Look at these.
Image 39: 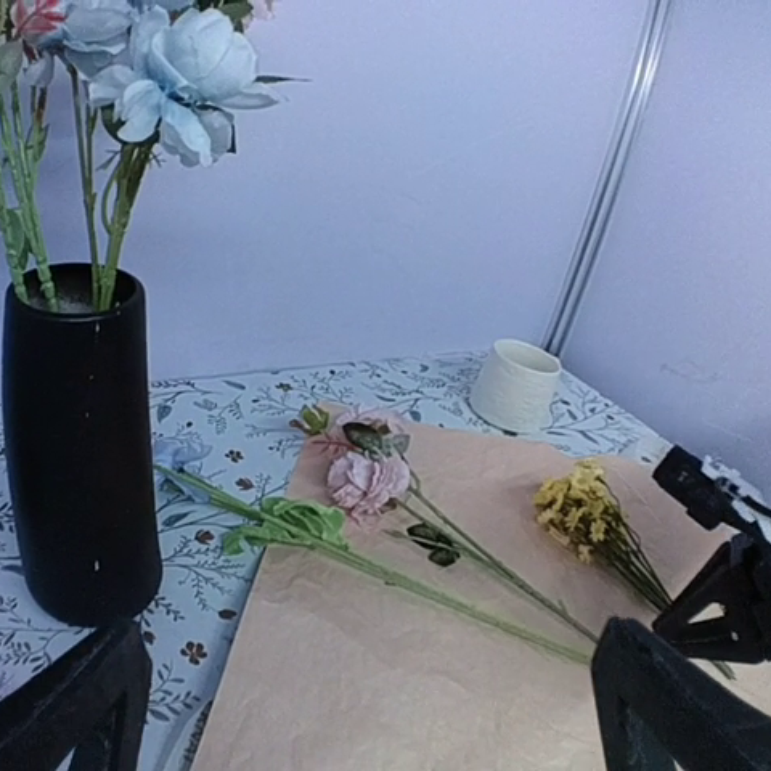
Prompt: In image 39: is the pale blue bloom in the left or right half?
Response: left

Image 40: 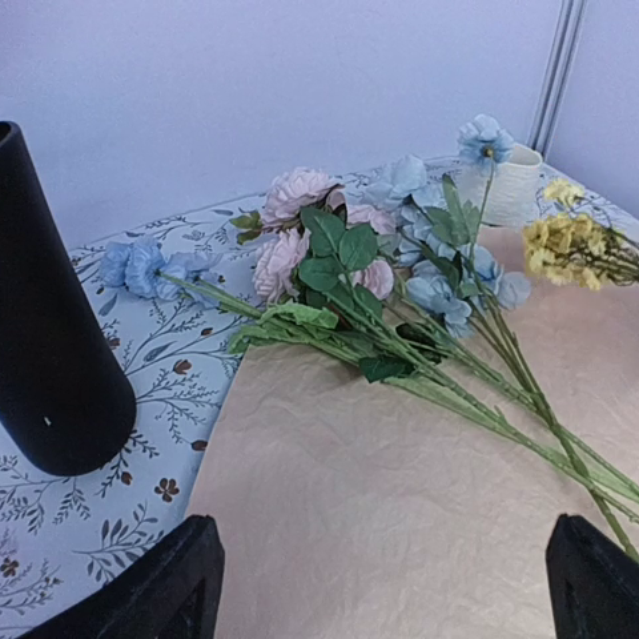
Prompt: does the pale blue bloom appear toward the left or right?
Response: right

